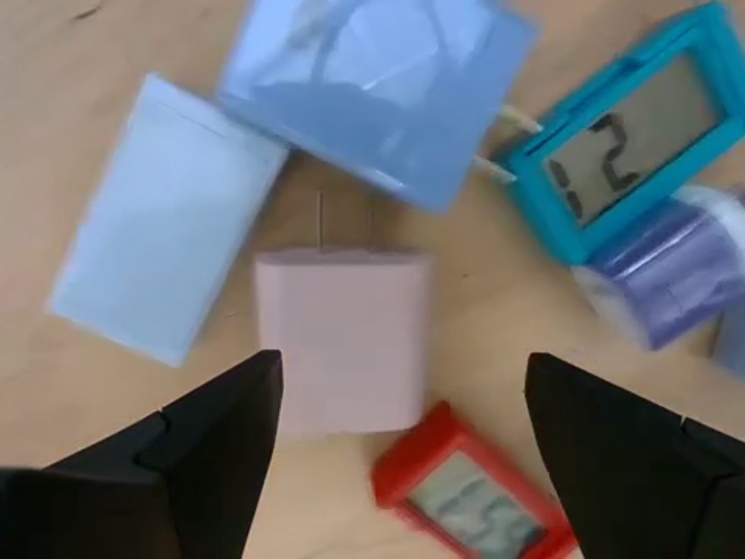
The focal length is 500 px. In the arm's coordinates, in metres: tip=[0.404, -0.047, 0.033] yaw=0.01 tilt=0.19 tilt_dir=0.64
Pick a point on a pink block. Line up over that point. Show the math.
Pink block: pixel (343, 342)
Going straight down, the gripper lands at: (383, 341)
Gap right in the picture ≈ -0.010 m
Gap up in the picture ≈ 0.000 m
Picture right, in the arm's axes = (cos(yaw), sin(yaw)) = (cos(0.01), sin(0.01)) = (1.000, 0.010)
Picture up, in the arm's axes = (-sin(yaw), cos(yaw)) = (-0.010, 1.000)
Move = gap right × picture right + gap up × picture up = -0.010 × (1.000, 0.010) + 0.000 × (-0.010, 1.000) = (-0.010, 0.000) m
Goal = tip + move = (0.404, -0.047) + (-0.010, 0.000) = (0.394, -0.047) m
Length of the move = √((-0.010)² + 0.000²) = 0.010 m
Lined up before the move (within 0.02 m)? 0.010 < 0.02, so yes
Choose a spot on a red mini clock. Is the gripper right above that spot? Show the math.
Red mini clock: pixel (467, 496)
Going straight down, the gripper lands at: (383, 341)
Gap right in the picture ≈ 0.032 m
Gap up in the picture ≈ -0.061 m
Picture right, in the arm's axes = (cos(yaw), sin(yaw)) = (cos(0.01), sin(0.01)) = (1.000, 0.010)
Picture up, in the arm's axes = (-sin(yaw), cos(yaw)) = (-0.010, 1.000)
Move = gap right × picture right + gap up × picture up = 0.032 × (1.000, 0.010) + (-0.061) × (-0.010, 1.000) = (0.033, -0.061) m
Goal = tip + move = (0.404, -0.047) + (0.033, -0.061) = (0.437, -0.108) m
Length of the move = √(0.033² + (-0.061)²) = 0.069 m
Lined up (within 0.02 m)? 0.069 ≥ 0.02, so no
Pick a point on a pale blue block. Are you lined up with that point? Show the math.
Pale blue block: pixel (166, 219)
Going straight down, the gripper lands at: (383, 341)
Gap right in the picture ≈ -0.053 m
Gap up in the picture ≈ 0.031 m
Picture right, in the arm's axes = (cos(yaw), sin(yaw)) = (cos(0.01), sin(0.01)) = (1.000, 0.010)
Picture up, in the arm's axes = (-sin(yaw), cos(yaw)) = (-0.010, 1.000)
Move = gap right × picture right + gap up × picture up = -0.053 × (1.000, 0.010) + 0.031 × (-0.010, 1.000) = (-0.053, 0.030) m
Goal = tip + move = (0.404, -0.047) + (-0.053, 0.030) = (0.351, -0.017) m
Length of the move = √((-0.053)² + 0.030²) = 0.061 m
Lined up (within 0.02 m)? 0.061 ≥ 0.02, so no
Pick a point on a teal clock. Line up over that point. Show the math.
Teal clock: pixel (630, 131)
Going straight down, the gripper lands at: (383, 341)
Gap right in the picture ≈ 0.073 m
Gap up in the picture ≈ 0.053 m
Picture right, in the arm's axes = (cos(yaw), sin(yaw)) = (cos(0.01), sin(0.01)) = (1.000, 0.010)
Picture up, in the arm's axes = (-sin(yaw), cos(yaw)) = (-0.010, 1.000)
Move = gap right × picture right + gap up × picture up = 0.073 × (1.000, 0.010) + 0.053 × (-0.010, 1.000) = (0.072, 0.054) m
Goal = tip + move = (0.404, -0.047) + (0.072, 0.054) = (0.476, 0.007) m
Length of the move = √(0.072² + 0.054²) = 0.090 m
Lined up before the move (within 0.02 m)? 0.090 ≥ 0.02, so no
